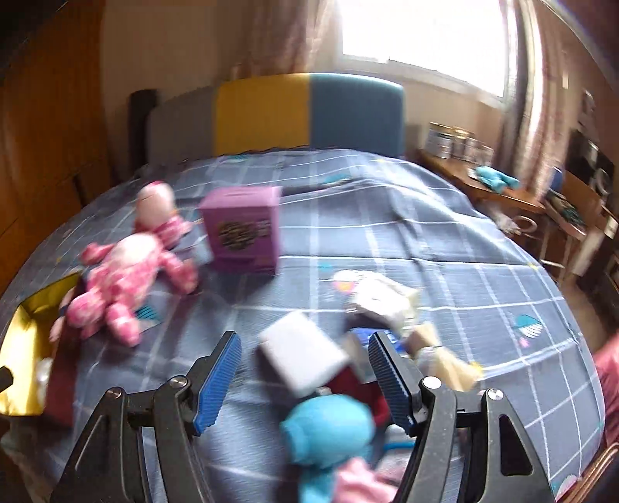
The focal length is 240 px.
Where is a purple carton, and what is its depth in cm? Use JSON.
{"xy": [241, 217], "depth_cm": 28.3}
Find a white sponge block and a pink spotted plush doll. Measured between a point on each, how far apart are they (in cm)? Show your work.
White sponge block: pixel (306, 358), depth ≈ 21.1 cm
Pink spotted plush doll: pixel (119, 285), depth ≈ 24.0 cm
Difference in the image plane ≈ 25.0 cm
Depth difference = 24.0 - 21.1 = 2.9 cm
Straight-line distance = √(difference in the image plane² + depth difference²) = √(25.0² + 2.9²) = 25.2 cm
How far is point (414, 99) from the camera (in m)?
0.88
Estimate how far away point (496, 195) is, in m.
0.63
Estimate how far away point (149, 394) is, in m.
0.06
